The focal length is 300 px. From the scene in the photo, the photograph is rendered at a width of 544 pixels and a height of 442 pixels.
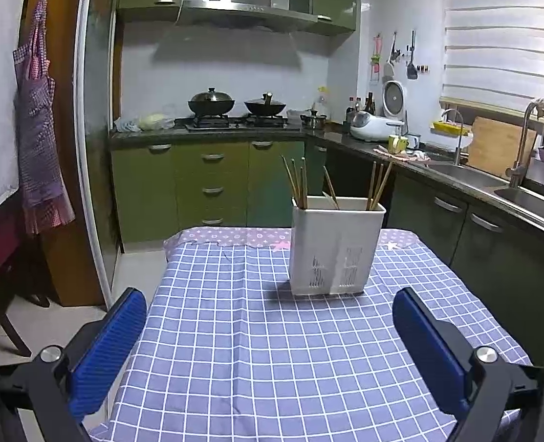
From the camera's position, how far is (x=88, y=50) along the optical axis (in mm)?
1041

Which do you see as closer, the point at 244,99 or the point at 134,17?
the point at 134,17

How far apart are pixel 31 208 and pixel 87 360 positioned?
4.420 feet

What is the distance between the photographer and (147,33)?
5.893 feet

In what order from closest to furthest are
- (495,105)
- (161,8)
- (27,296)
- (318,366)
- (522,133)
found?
(318,366)
(522,133)
(495,105)
(27,296)
(161,8)

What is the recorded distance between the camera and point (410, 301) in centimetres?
9.8

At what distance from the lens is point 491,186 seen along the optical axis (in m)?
0.997

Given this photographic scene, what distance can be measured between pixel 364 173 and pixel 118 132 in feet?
4.953

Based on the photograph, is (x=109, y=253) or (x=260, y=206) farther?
(x=260, y=206)

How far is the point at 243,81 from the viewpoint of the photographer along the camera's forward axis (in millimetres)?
2204

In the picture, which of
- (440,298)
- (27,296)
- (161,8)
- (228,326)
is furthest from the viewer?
(161,8)

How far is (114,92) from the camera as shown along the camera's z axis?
5.707 feet

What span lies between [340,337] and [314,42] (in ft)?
8.336

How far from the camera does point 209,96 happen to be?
185.2cm

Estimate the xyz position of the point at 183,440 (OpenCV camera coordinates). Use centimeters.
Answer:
(-9.3, 23.4, 24.6)

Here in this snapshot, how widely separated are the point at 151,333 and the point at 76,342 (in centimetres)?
36.1

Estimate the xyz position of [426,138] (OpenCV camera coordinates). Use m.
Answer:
(0.971, -0.505, 1.656)

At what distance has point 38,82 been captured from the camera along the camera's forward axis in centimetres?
83.2

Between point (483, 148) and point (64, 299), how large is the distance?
7.729 feet

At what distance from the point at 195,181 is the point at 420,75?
5.297 feet

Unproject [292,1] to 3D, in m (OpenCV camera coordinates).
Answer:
(0.170, -1.782, 1.981)

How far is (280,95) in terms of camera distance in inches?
92.51
